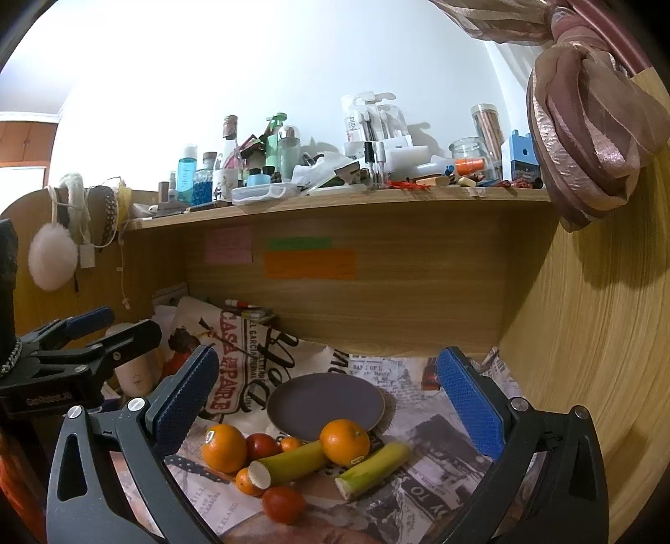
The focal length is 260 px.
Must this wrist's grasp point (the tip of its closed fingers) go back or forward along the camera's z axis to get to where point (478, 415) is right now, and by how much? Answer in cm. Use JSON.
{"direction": "back", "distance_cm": 6.2}

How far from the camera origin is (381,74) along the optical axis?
1.423 ft

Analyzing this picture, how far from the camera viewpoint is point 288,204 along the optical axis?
30.5 centimetres

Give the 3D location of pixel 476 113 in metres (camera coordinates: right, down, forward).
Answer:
(0.268, -0.294, 0.339)

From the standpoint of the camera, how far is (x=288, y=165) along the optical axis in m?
0.408

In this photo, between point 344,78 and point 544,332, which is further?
point 344,78

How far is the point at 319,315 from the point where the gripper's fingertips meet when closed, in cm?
43.0

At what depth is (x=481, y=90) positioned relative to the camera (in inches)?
14.91

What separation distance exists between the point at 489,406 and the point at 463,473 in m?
0.278

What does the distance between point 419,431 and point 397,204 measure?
32.6 centimetres

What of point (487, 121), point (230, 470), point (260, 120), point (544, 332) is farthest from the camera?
point (260, 120)

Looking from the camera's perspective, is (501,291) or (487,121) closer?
(487,121)

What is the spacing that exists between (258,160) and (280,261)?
226 millimetres

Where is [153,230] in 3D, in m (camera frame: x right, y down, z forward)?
(-0.420, -0.112, 0.515)

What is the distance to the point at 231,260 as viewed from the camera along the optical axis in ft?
1.944

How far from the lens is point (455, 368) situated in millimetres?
89

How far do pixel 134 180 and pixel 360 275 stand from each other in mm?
830

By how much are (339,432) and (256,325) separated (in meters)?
0.279

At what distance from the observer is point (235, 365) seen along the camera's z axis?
473mm

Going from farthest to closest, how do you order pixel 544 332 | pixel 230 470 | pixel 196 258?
pixel 196 258 → pixel 544 332 → pixel 230 470

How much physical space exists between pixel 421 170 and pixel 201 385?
337mm

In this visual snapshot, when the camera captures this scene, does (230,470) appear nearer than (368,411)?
Yes

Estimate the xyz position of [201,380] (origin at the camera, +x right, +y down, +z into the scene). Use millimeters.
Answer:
(-48, 40, 85)

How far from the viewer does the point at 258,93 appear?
0.512 meters

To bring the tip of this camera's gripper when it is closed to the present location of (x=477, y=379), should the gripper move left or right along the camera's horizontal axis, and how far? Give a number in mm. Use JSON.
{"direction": "right", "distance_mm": 53}

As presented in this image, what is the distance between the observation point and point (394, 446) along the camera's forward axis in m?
0.270

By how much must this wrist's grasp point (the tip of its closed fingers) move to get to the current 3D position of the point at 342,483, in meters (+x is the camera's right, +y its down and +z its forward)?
(0.015, 0.185, 0.083)
